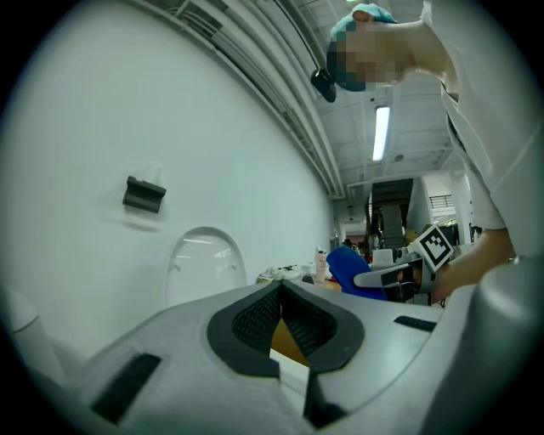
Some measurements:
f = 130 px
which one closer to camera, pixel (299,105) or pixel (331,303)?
Pixel (331,303).
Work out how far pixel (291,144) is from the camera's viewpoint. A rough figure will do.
70 in.
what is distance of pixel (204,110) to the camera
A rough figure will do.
26 in.
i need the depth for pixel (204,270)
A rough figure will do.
18 in.
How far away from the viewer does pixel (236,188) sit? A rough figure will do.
35 in.
